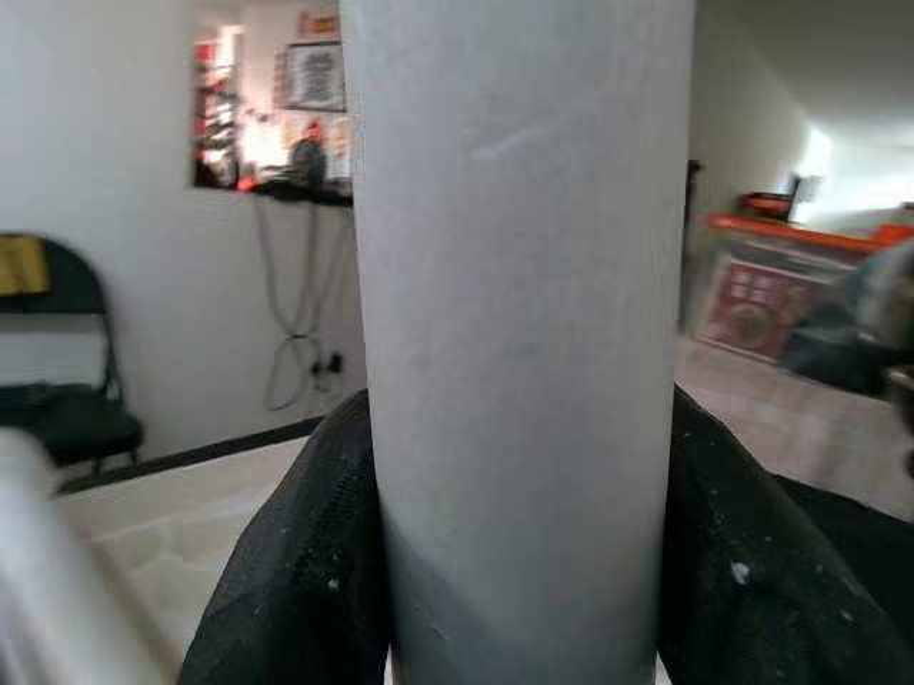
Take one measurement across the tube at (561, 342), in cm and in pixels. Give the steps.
Physical size ≈ 3.4 cm
Opposite edges: (366, 342), (673, 342)
Size in the image = 673 − 366 = 307 px
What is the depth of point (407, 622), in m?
0.067
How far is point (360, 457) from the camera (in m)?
0.070
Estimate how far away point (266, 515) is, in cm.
6.5
